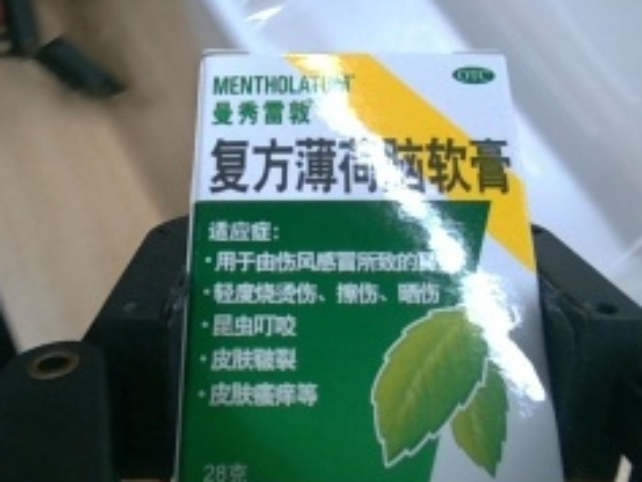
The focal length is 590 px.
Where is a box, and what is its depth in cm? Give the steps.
Position in the image: (367, 391)
Edge pixels: (190, 278), (535, 278)
Apparent size = 535 - 190 = 345 px
Real size ~ 4.7 cm
Depth = focal length * real size / apparent size = 590 * 4.7 / 345 = 8.0 cm
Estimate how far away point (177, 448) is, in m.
0.07
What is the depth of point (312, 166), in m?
0.09
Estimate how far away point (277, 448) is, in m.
0.07
